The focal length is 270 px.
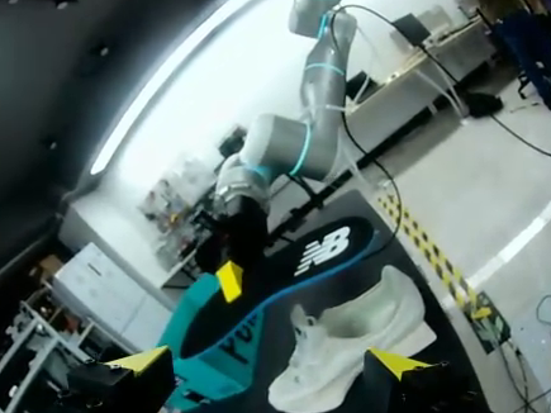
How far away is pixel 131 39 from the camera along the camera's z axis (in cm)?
235.5

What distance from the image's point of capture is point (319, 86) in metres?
0.495

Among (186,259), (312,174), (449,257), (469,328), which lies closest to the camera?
(312,174)

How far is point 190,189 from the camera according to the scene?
3102 mm

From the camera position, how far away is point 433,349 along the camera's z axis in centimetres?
27.5

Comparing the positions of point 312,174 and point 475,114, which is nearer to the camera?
point 312,174

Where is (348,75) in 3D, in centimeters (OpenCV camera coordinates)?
(82.2, -152.1, 272.2)

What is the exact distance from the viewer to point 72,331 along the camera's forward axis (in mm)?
2182

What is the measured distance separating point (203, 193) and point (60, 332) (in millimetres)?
2433

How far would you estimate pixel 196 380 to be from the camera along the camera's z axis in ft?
1.544

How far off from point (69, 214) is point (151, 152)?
1557mm

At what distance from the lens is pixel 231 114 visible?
3026mm

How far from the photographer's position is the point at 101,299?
8.581 feet

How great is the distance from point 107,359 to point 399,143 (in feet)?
14.344

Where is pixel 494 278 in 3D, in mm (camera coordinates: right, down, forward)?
(1048, 287, 924)

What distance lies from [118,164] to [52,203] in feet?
4.013

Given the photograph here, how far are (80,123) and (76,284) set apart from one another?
6.743ft

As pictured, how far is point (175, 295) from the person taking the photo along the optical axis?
3491mm

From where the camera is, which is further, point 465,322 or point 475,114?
point 475,114

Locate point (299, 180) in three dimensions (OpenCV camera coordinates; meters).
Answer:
(0.281, -0.308, 3.132)

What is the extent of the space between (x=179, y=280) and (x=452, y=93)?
4.355 m

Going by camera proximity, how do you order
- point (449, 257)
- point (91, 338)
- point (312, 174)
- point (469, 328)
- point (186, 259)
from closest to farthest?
point (312, 174)
point (469, 328)
point (449, 257)
point (91, 338)
point (186, 259)

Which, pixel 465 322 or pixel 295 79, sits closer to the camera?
pixel 465 322
